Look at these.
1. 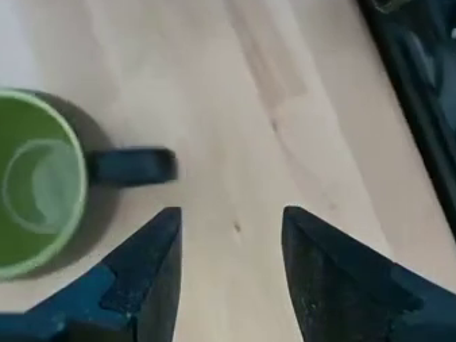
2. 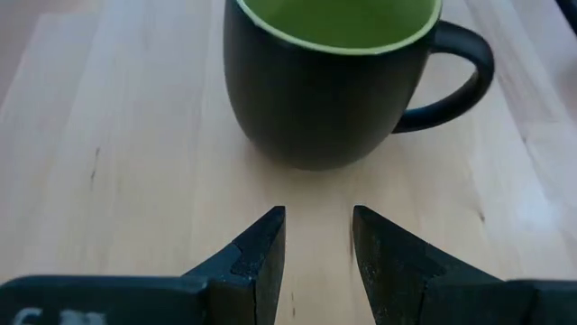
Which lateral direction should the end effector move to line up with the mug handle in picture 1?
Left.

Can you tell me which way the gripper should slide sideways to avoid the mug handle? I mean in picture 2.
Left.

